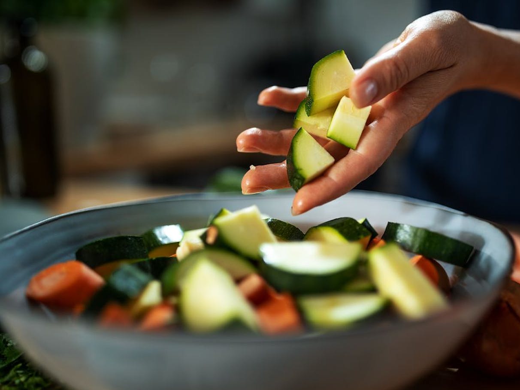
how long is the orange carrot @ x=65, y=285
39 mm

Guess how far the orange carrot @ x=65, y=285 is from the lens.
420 mm

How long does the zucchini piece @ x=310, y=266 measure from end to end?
46 mm

